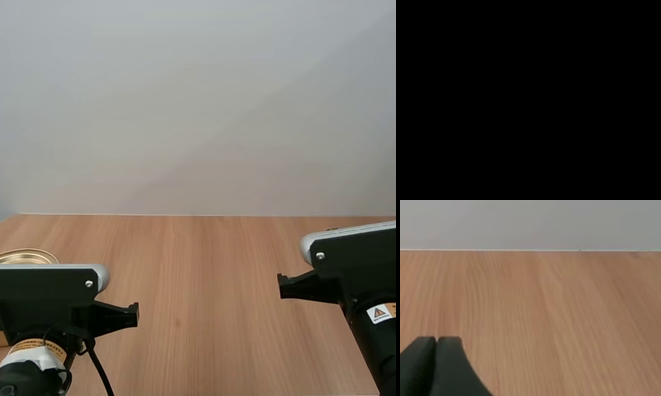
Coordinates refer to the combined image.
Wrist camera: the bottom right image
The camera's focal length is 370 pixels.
1. Say the depth of the wooden table @ (593, 335). Roughly is fine.
~36 cm
2. Say the depth of the point at (411, 262). Roughly is fine.
~46 cm
3. Say the depth of the point at (435, 333). Roughly is fine.
~35 cm
4. Say the depth of the point at (500, 390). Roughly is fine.
~30 cm
5. Say the depth of the point at (622, 358). Roughly is fine.
~34 cm
6. Say the depth of the point at (608, 200). Roughly is fine.
~47 cm
7. How far is the point at (650, 385) from me, looking through this camera? Roughly is fine.
~32 cm
8. Is the separation between the point at (570, 263) and the camera under 29 cm?
no
